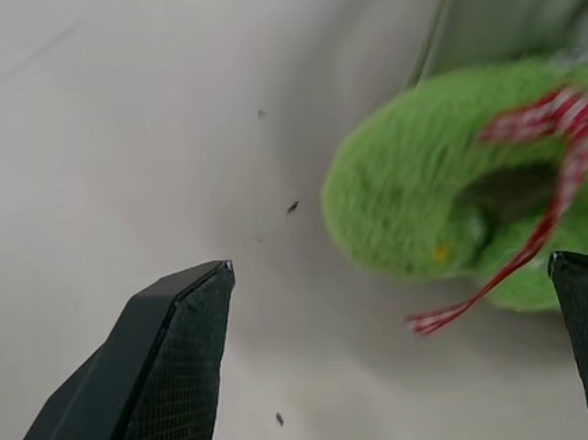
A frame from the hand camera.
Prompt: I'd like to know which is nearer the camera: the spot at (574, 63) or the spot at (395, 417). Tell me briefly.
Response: The spot at (574, 63).

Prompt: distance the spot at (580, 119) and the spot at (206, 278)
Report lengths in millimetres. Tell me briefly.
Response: Estimated: 80 millimeters.

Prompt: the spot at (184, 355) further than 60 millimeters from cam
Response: yes

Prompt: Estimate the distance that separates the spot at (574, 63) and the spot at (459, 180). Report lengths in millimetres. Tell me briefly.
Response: Best guess: 35 millimeters.

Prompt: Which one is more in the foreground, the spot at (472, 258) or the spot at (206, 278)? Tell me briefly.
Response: Closer: the spot at (206, 278)

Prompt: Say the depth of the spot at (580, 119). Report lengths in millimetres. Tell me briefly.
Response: The depth is 105 millimeters.

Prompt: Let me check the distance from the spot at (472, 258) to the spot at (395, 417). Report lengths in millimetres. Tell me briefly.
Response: roughly 61 millimeters

